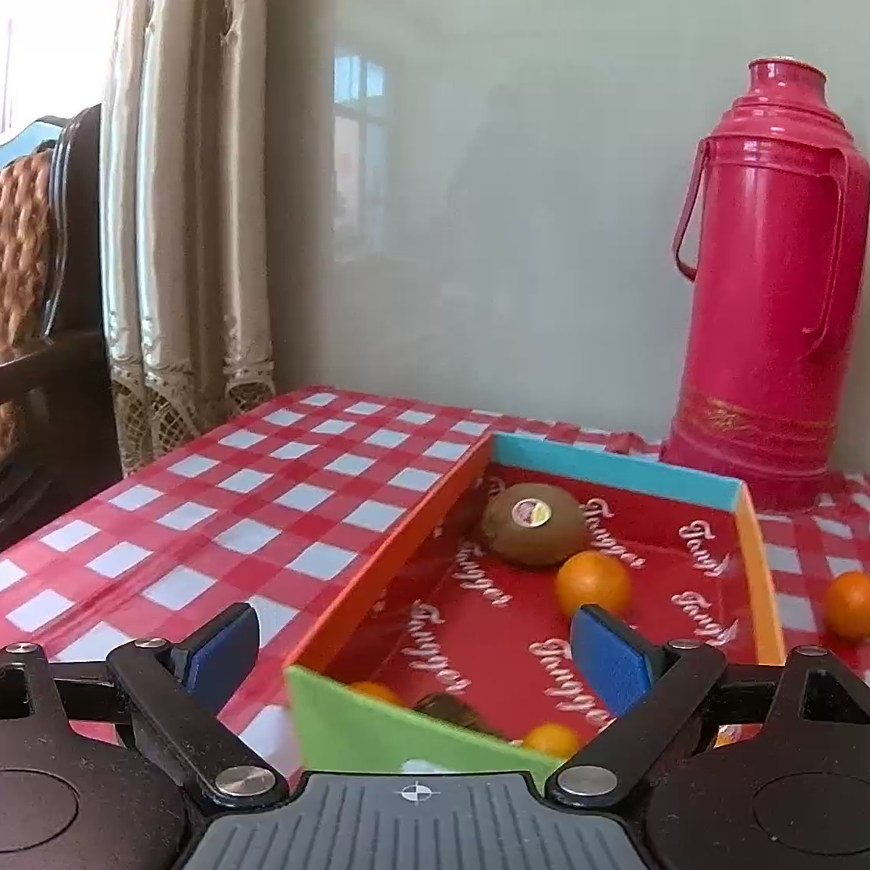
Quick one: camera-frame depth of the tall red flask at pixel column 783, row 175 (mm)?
315 millimetres
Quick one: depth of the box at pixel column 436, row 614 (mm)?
296 millimetres
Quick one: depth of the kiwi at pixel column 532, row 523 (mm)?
315 millimetres
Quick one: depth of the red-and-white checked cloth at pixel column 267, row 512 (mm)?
391 millimetres
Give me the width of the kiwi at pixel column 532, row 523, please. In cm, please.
5.9 centimetres
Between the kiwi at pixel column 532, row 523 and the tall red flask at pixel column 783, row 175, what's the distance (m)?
0.311 metres
